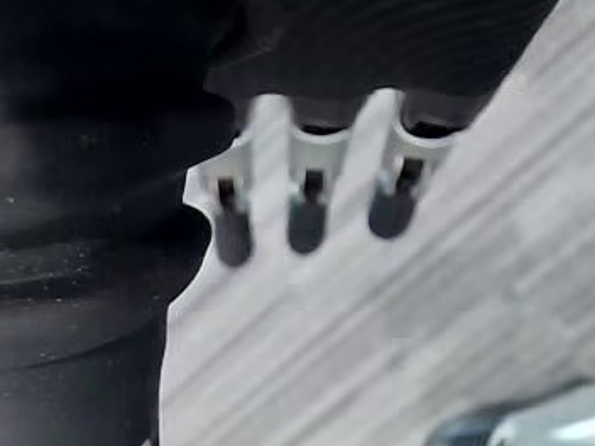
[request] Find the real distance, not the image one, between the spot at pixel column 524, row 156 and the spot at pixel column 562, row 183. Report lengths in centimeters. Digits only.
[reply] 4.1
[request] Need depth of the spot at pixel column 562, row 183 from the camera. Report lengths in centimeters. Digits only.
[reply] 49.0
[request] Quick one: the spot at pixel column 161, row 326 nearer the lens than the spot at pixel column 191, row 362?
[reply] yes
